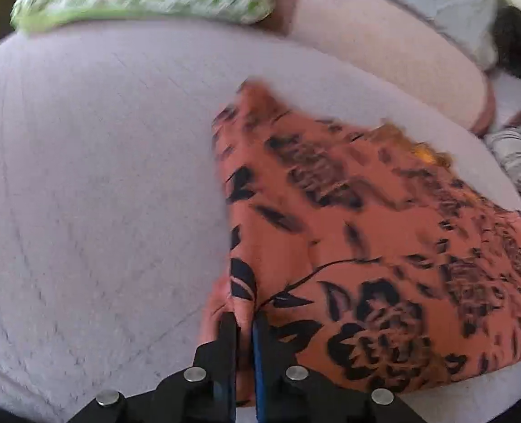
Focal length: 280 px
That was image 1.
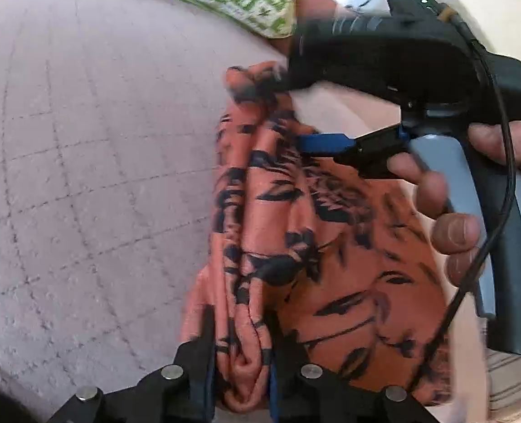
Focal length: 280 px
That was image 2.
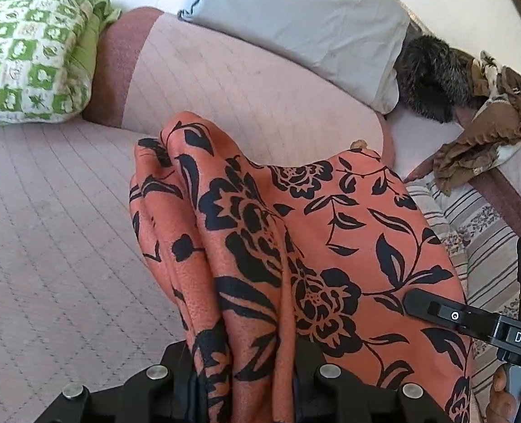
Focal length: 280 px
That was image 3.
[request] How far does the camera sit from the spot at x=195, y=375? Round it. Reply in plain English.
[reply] Its depth is about 0.07 metres.
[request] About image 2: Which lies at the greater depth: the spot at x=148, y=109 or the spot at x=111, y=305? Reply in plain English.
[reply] Farther: the spot at x=148, y=109
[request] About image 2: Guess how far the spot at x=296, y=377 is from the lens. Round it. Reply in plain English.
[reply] It's about 0.07 metres away.
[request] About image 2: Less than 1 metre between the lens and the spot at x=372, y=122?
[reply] Yep.
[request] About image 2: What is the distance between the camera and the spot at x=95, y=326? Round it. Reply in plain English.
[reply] That's 0.12 metres.
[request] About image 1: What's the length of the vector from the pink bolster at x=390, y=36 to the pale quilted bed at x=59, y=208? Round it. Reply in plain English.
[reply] My estimate is 0.73 metres.
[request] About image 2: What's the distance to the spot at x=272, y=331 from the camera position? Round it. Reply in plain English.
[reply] The spot at x=272, y=331 sits about 0.09 metres away.
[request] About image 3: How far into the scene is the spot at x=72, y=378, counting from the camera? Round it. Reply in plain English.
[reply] Close to 0.14 metres.
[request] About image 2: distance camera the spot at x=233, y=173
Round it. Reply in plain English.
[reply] Close to 0.13 metres.
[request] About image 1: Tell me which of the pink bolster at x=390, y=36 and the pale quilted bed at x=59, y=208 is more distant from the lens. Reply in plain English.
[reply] Probably the pink bolster.
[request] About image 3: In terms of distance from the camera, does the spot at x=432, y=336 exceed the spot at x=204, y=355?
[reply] Yep.
